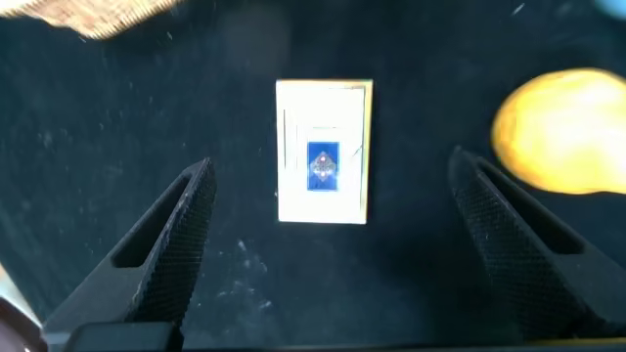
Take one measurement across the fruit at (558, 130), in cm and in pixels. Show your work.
True size ≈ 6.8 cm
Opposite edges: (558, 71), (558, 192)
Size in pixels = 192 - 71 = 121 px
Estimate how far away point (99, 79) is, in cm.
23.0
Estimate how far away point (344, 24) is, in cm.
20.7
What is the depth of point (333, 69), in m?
0.214
